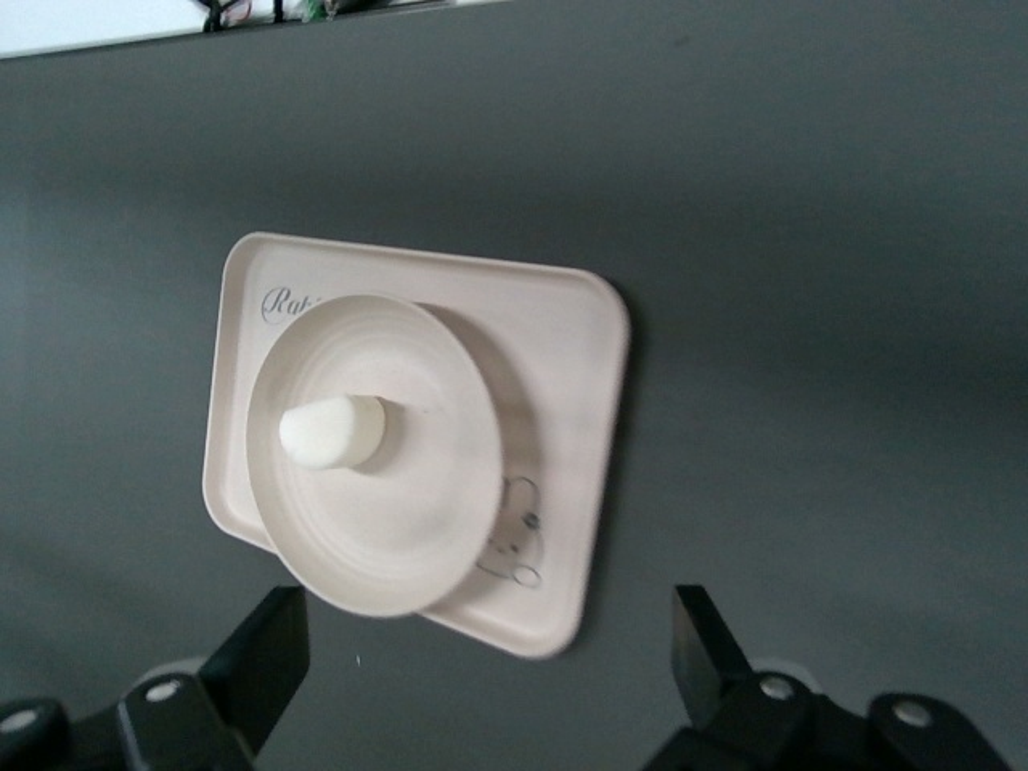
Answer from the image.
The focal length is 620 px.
Sliding the plate at (410, 500) over to the tray at (571, 362) would move it in the image in this vertical direction: up.
In the photo, the plate at (410, 500) appears, relative to the tray at (571, 362), more to the left.
In the frame, the tray at (571, 362) relative to the bun is on the right.
